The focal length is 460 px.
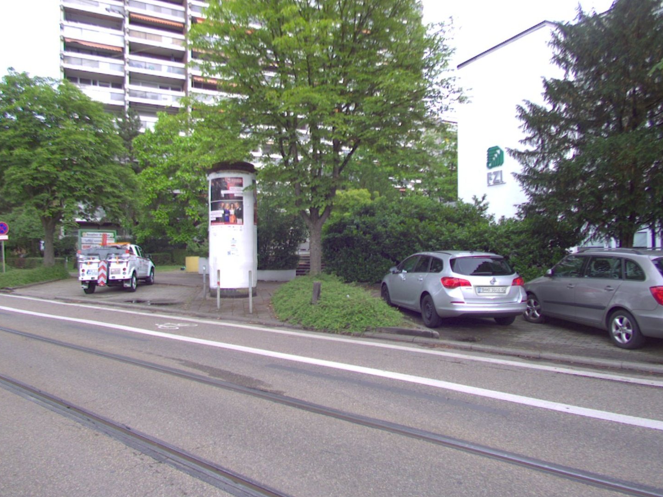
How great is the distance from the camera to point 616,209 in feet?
39.9

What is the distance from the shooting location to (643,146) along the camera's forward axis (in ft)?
34.6

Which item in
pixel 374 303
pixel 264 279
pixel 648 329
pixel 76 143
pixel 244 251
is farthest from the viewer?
pixel 76 143

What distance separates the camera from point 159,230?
36195mm

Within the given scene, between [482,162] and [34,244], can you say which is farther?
[34,244]

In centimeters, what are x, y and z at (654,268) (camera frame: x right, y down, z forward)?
(471, 28, 702)

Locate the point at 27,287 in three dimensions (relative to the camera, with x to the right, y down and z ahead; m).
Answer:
(-14.05, 1.76, 20.49)

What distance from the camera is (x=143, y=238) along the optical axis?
3471 cm

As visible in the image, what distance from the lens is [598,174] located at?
12009 millimetres

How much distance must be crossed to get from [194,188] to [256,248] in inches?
889

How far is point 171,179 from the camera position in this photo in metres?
37.9

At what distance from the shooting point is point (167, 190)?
33.9 metres

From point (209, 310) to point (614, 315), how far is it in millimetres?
8962

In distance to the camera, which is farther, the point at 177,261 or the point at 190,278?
the point at 177,261

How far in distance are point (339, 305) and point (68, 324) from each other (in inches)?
238

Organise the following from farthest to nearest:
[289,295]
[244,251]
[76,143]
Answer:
[76,143] > [244,251] > [289,295]

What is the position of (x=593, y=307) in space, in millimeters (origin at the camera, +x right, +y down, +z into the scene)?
(4436, 972, 8120)

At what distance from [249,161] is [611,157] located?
10.7 metres

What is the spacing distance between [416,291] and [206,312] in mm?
5550

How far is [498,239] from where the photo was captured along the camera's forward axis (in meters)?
14.7

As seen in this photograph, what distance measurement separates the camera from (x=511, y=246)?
1452 centimetres

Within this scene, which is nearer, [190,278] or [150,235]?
[190,278]

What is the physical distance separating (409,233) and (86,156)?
16.1 metres
